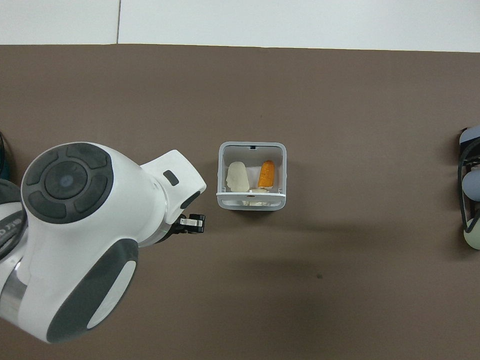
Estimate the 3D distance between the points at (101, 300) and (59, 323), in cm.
3.5
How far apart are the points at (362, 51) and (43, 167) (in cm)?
87.0
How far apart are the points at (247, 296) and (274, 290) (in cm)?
6.8
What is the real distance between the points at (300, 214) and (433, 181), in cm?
35.7
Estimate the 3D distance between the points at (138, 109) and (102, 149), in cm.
65.0
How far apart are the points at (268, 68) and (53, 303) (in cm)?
78.4
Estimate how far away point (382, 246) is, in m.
0.859
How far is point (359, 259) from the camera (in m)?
0.856
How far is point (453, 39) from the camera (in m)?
0.938
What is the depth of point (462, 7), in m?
0.963
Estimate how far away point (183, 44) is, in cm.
92.6
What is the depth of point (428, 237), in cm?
86.1
